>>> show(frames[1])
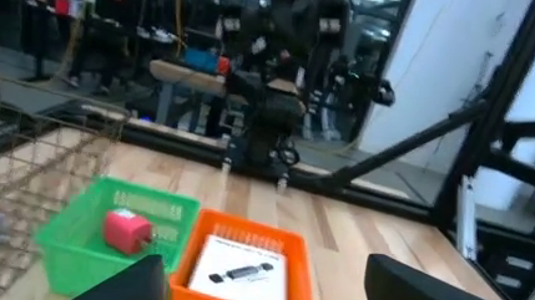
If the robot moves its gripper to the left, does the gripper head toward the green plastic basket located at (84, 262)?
Yes
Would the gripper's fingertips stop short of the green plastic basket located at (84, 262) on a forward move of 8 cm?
Yes
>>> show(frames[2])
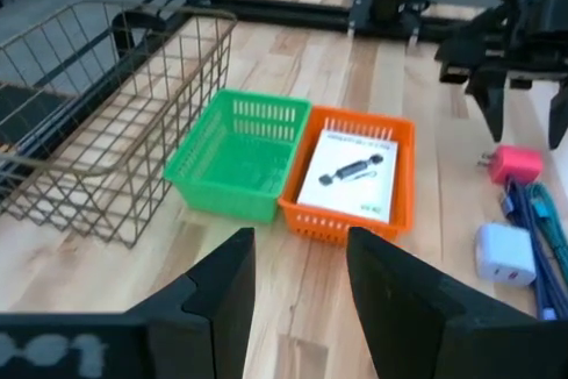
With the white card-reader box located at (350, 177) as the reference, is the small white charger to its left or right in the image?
Right
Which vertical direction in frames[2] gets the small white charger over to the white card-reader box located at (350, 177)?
Up
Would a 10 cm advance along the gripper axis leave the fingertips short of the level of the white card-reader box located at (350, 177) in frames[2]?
Yes
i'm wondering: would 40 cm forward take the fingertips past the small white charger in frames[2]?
Yes
